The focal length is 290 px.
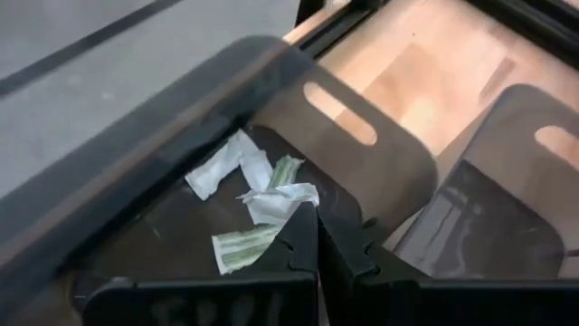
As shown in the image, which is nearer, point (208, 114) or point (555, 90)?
point (208, 114)

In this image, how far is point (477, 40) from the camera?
0.349 metres

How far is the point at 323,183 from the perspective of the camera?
0.762 ft

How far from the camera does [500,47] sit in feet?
1.141

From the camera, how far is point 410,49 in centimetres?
32.5

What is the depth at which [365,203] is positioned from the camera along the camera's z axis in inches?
8.94

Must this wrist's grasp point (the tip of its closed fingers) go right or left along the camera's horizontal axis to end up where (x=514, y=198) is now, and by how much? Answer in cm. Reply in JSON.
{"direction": "right", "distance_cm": 19.2}

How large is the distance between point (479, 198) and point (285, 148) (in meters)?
0.178

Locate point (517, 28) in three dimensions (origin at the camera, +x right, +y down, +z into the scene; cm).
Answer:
(27.8, -16.9, 35.7)

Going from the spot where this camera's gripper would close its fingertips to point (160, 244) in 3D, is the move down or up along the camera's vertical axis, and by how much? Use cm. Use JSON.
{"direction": "down", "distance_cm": 3.4}

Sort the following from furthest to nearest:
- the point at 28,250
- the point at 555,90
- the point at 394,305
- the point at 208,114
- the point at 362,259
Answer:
the point at 555,90, the point at 208,114, the point at 28,250, the point at 362,259, the point at 394,305

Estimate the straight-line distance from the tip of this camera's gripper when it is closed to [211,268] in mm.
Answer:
118

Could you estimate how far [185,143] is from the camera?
0.721ft

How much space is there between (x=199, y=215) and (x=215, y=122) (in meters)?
0.073

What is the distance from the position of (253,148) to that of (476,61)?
28.2 cm

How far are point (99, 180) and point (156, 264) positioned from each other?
2.72 inches

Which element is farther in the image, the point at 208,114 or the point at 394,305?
the point at 208,114

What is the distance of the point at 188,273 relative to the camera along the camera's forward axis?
192 mm

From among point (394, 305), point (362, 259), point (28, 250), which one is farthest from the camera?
point (28, 250)

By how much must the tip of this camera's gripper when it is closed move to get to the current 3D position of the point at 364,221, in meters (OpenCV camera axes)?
(0.045, 0.023, 0.113)

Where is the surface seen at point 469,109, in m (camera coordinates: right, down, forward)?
(0.181, -0.058, 0.298)

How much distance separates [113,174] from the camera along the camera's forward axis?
20.0cm

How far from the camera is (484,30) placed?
36.1cm

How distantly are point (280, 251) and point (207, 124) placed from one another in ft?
0.583

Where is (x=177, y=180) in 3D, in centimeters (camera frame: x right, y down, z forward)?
(-8.5, 1.1, 21.9)

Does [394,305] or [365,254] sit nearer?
[394,305]

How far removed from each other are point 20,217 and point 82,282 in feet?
0.198
